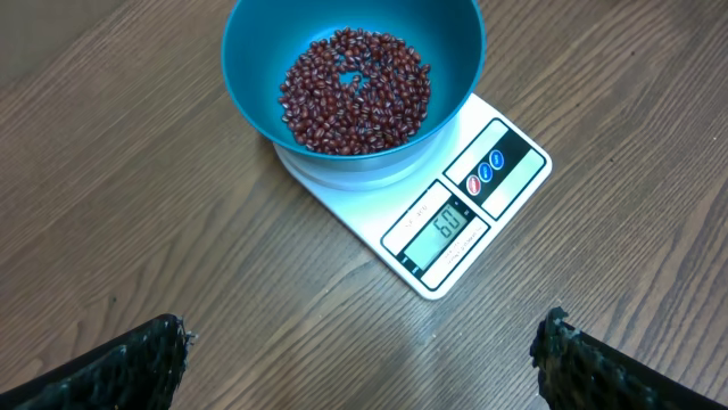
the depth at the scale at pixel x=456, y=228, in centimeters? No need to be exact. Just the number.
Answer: 28
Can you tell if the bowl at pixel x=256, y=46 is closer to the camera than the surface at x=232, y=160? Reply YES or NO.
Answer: YES
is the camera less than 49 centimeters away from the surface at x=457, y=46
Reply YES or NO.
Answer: YES
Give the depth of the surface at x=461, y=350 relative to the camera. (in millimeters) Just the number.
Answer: 270
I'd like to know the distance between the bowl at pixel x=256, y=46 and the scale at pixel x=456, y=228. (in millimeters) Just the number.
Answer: 199
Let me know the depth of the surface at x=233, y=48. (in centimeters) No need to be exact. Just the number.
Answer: 24
